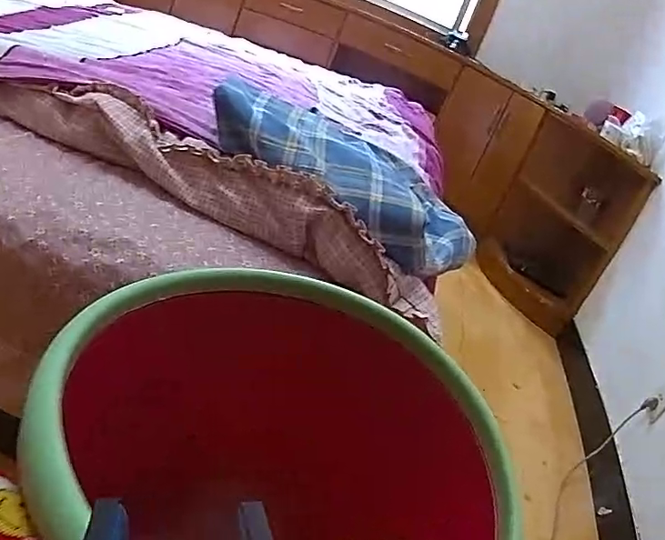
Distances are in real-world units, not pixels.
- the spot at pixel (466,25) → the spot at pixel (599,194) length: 4 ft
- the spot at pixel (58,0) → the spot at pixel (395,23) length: 6 ft
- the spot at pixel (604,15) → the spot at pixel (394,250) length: 9 ft
